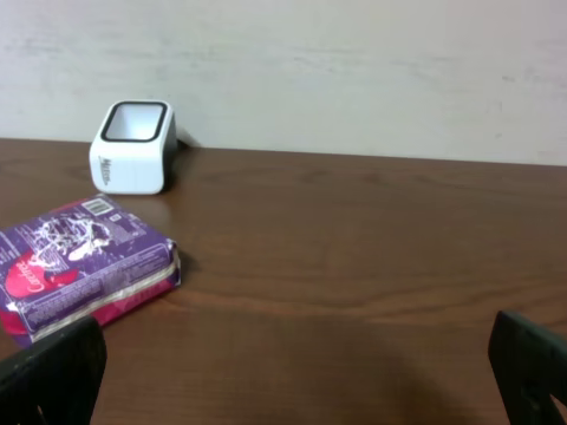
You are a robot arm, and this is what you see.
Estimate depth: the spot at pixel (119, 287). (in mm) Maybe 294 millimetres.
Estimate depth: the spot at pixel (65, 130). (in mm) Maybe 627 millimetres.
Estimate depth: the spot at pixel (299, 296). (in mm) Maybe 340 millimetres.
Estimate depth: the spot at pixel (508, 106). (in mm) Maybe 570 millimetres.
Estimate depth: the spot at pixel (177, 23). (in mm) Maybe 536 millimetres.
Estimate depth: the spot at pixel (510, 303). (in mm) Maybe 336 millimetres.
